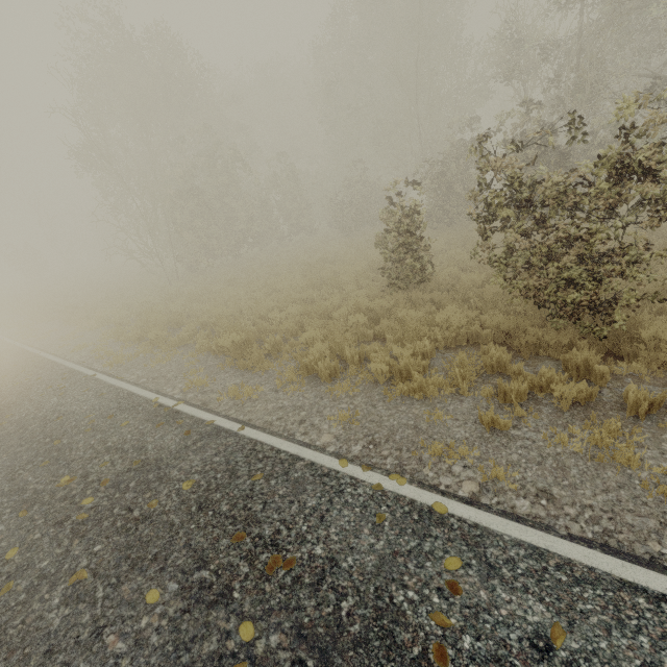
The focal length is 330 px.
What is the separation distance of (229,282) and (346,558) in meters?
14.0

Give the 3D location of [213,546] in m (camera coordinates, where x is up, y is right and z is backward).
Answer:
(-2.15, -1.22, -3.37)

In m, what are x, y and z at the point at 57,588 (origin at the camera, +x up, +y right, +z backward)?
(-2.48, -2.68, -3.24)

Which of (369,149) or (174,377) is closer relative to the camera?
(174,377)

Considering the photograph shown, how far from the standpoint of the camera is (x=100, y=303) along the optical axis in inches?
699

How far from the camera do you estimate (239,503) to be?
3.83 m

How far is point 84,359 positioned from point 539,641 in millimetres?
12176

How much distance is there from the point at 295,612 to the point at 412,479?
1.77 metres

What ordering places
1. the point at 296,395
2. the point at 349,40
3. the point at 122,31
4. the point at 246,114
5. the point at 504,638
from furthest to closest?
the point at 246,114, the point at 349,40, the point at 122,31, the point at 296,395, the point at 504,638

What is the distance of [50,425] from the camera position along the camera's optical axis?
6352mm

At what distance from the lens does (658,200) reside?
4.73m

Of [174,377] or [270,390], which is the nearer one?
[270,390]

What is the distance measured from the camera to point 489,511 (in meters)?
3.27

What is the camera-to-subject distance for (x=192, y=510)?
12.6 ft

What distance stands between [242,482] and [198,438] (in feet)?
4.69

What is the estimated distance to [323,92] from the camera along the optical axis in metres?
22.1

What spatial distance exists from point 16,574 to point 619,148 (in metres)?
8.10

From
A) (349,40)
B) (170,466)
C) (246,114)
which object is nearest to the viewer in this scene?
(170,466)

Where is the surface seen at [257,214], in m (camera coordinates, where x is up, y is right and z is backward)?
(8.13, -5.15, -22.73)

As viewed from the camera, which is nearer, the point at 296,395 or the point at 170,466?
the point at 170,466

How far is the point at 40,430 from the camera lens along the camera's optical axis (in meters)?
6.23

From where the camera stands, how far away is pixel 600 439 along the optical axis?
12.7 feet

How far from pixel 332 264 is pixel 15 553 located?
14.2 m
